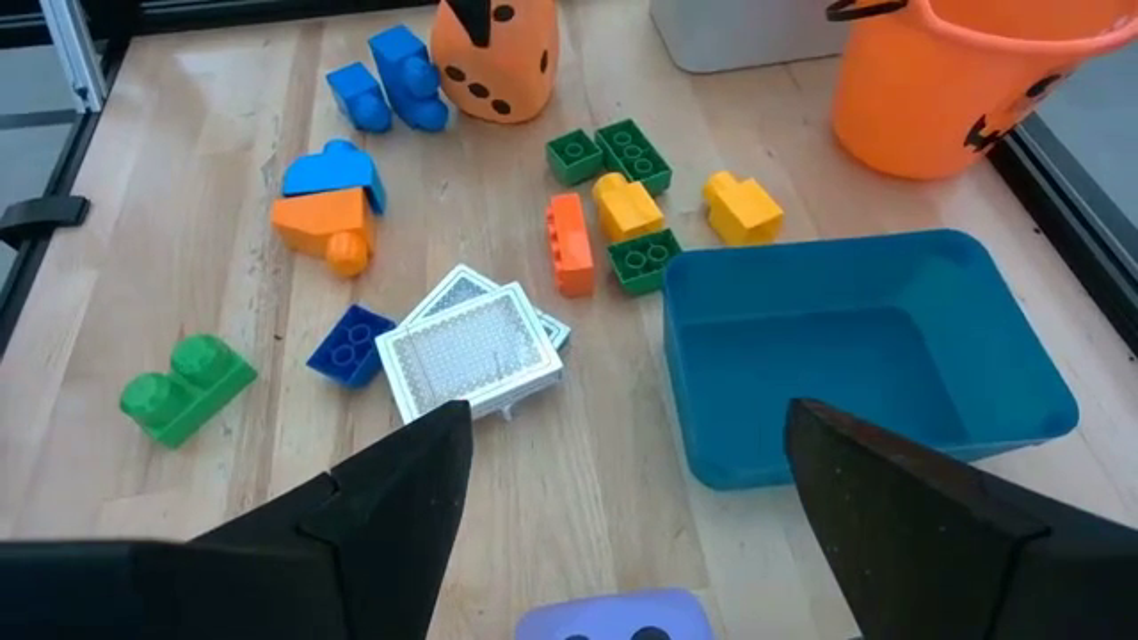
I'm curious how wide the small green brick @ (575,153) is. In mm, please.
Answer: 38 millimeters
Between the small green brick @ (575,153) and the bucket @ (953,63), which is further from where the shot was taken?
Answer: the small green brick
